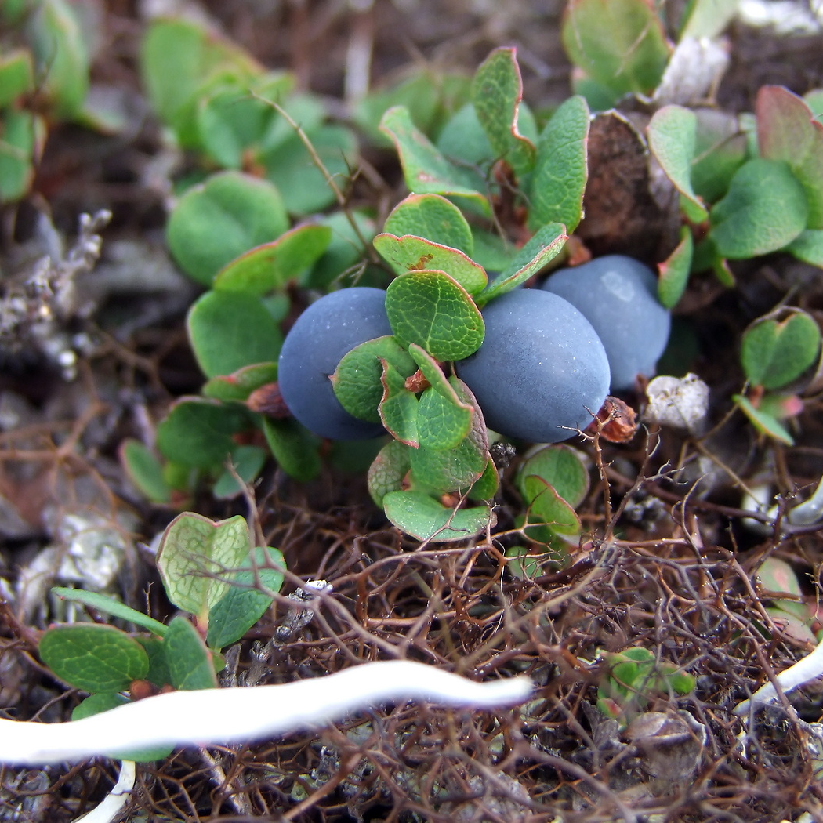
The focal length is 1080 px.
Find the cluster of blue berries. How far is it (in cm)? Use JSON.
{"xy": [511, 360], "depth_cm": 6.9}
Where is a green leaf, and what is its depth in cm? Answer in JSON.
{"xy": [803, 153], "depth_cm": 7.7}
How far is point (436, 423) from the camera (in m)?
0.067
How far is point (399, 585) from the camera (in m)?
0.074
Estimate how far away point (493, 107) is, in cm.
7.8
